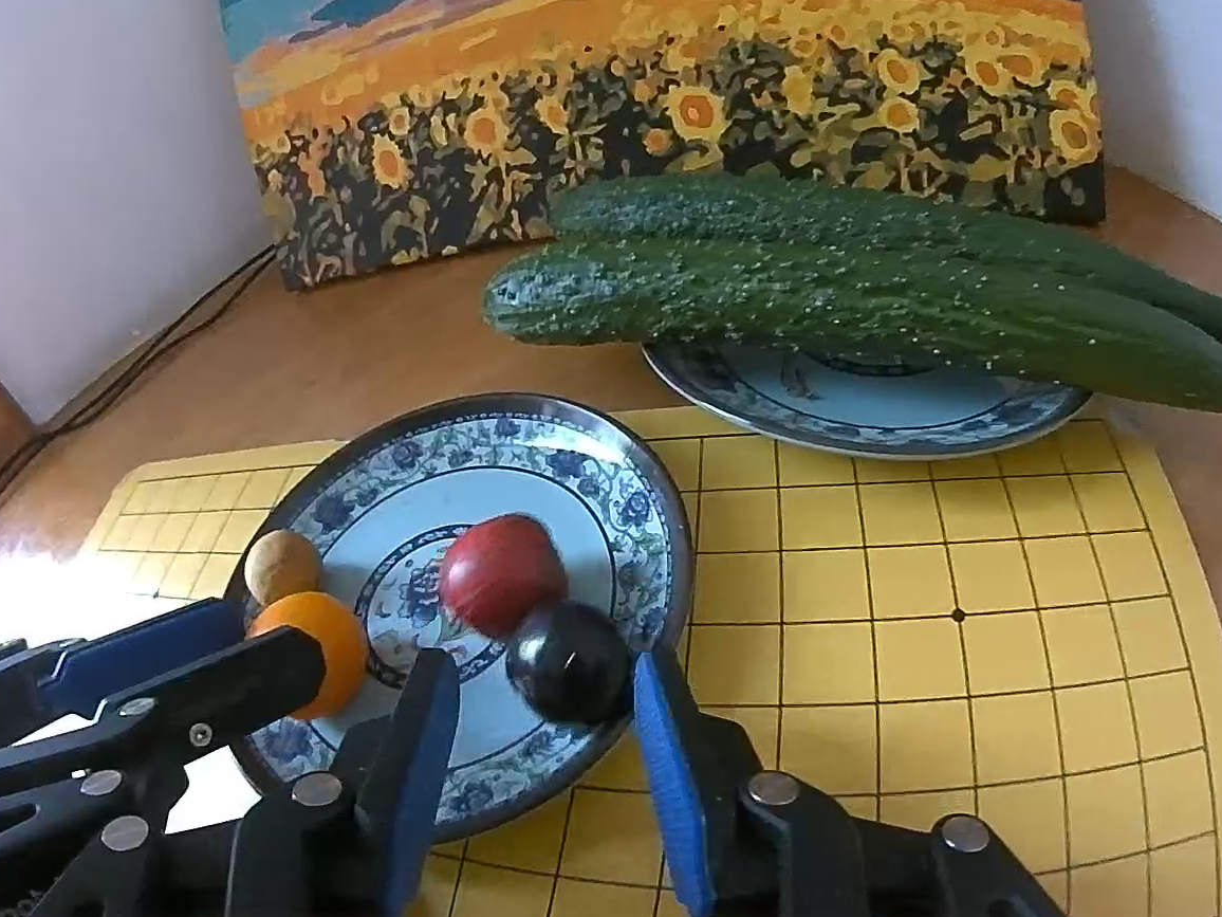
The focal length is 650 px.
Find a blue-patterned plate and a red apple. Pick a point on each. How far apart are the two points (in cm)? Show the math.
Blue-patterned plate: pixel (792, 397), depth ≈ 19.4 cm
Red apple: pixel (504, 569), depth ≈ 15.3 cm
Difference across the image ≈ 10.0 cm
Depth difference = 19.4 - 15.3 = 4.1 cm
Distance = √(difference across the image² + depth difference²) = √(10.0² + 4.1²) = 10.8 cm
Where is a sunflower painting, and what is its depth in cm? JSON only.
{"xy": [481, 0], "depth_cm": 26.5}
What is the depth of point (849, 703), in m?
0.14
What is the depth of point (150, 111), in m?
0.36
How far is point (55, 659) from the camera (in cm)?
12.5
